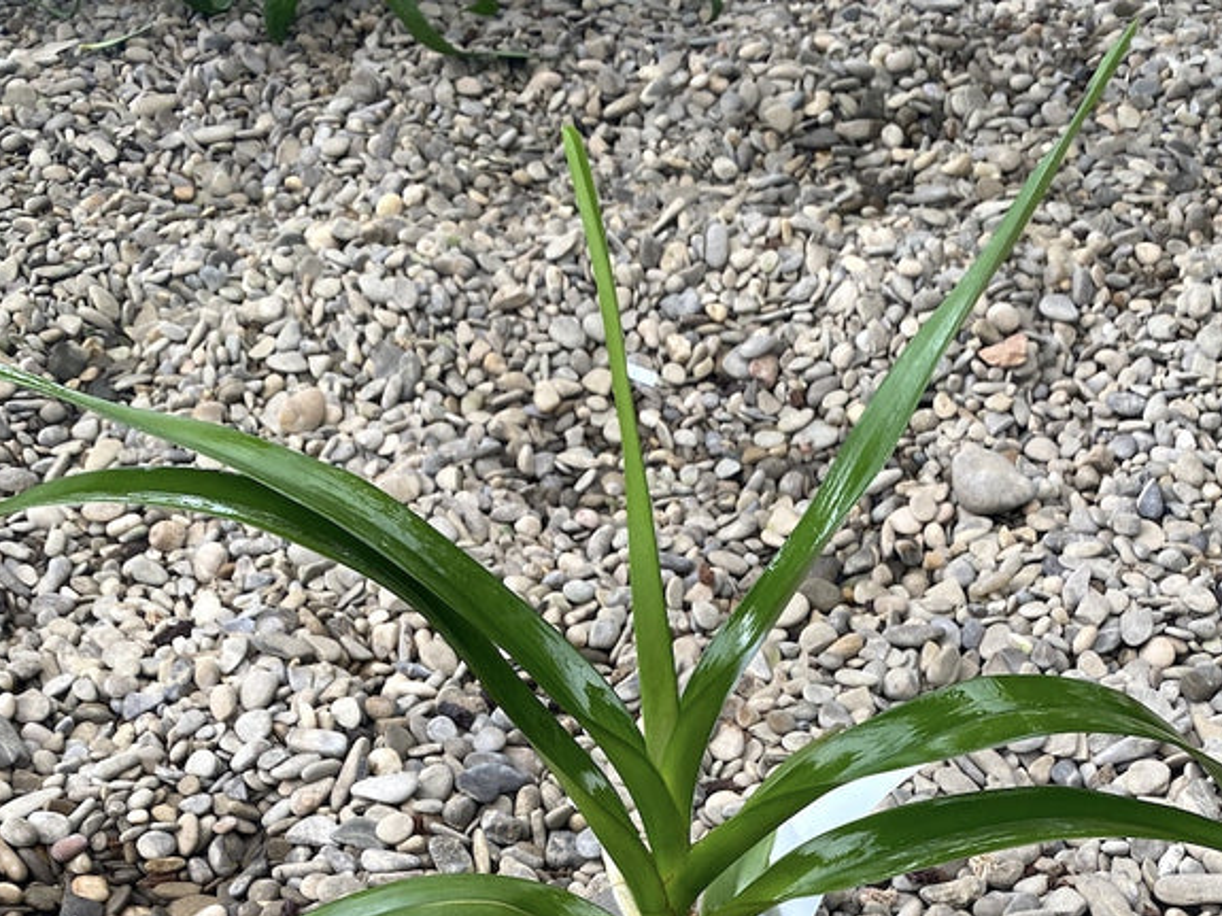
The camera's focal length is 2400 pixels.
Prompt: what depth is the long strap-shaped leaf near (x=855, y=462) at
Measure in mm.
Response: 984 millimetres.

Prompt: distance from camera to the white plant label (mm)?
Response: 1021 millimetres.

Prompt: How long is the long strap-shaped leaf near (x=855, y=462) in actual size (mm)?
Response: 363 millimetres.

